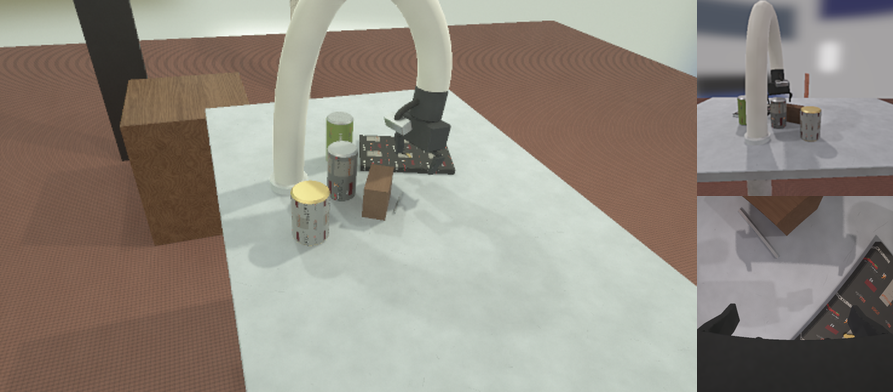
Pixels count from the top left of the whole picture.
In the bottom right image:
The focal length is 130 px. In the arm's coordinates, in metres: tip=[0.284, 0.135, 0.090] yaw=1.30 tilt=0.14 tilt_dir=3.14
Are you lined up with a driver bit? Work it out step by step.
Driver bit: pixel (758, 233)
Spot straight below the gripper: (795, 293)
Gap right in the picture ~ -0.045 m
Gap up in the picture ~ 0.078 m
Picture right, in the arm's axes = (cos(yaw), sin(yaw)) = (cos(1.30), sin(1.30)) = (0.267, 0.964)
Picture up, in the arm's axes = (-sin(yaw), cos(yaw)) = (-0.964, 0.267)
Move = gap right * picture right + gap up * picture up = -0.045 * (0.267, 0.964) + 0.078 * (-0.964, 0.267) = (-0.087, -0.023) m
Target = tip + move = (0.284, 0.135) + (-0.087, -0.023) = (0.197, 0.112) m
Length of the move = sqrt((-0.087)**2 + (-0.023)**2) = 0.090 m
Lined up (within 0.02 m)? 0.090 >= 0.02, so no
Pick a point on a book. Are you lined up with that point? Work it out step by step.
Book: pixel (872, 295)
Spot straight below the gripper: (795, 293)
Gap right in the picture ~ 0.103 m
Gap up in the picture ~ 0.006 m
Picture right, in the arm's axes = (cos(yaw), sin(yaw)) = (cos(1.30), sin(1.30)) = (0.267, 0.964)
Picture up, in the arm's axes = (-sin(yaw), cos(yaw)) = (-0.964, 0.267)
Move = gap right * picture right + gap up * picture up = 0.103 * (0.267, 0.964) + 0.006 * (-0.964, 0.267) = (0.022, 0.101) m
Target = tip + move = (0.284, 0.135) + (0.022, 0.101) = (0.306, 0.236) m
Length of the move = sqrt(0.022**2 + 0.101**2) = 0.103 m
Lined up (within 0.02 m)? 0.103 >= 0.02, so no
